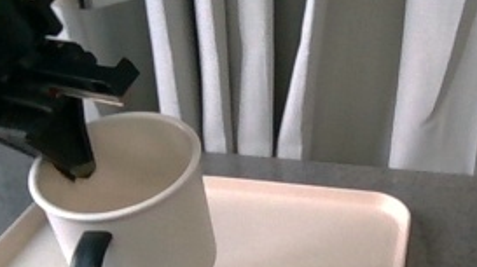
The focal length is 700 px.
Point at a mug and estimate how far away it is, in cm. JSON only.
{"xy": [133, 232], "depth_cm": 35.9}
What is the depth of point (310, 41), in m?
0.57
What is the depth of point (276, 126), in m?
0.65
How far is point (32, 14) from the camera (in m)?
0.33
